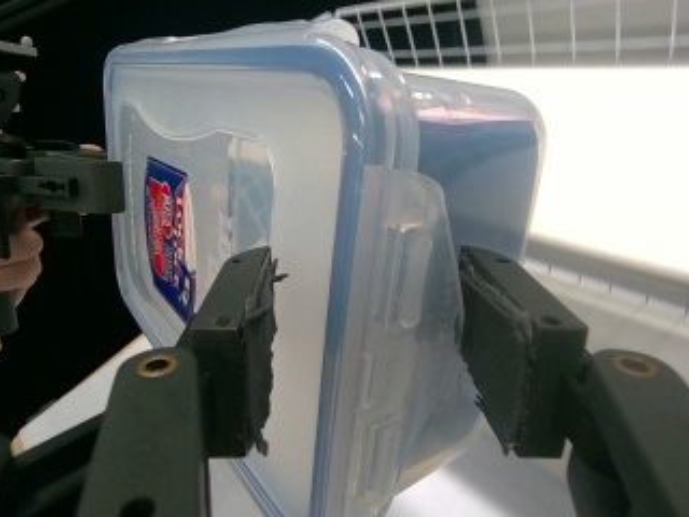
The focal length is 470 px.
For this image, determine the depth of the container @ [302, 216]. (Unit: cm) 9.6 cm
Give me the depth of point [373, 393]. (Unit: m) 0.093 m
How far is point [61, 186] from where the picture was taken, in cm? 20.4 cm
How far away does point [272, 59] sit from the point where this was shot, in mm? 97 mm
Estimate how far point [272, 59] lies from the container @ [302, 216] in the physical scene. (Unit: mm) 34 mm
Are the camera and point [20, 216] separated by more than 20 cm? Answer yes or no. Yes
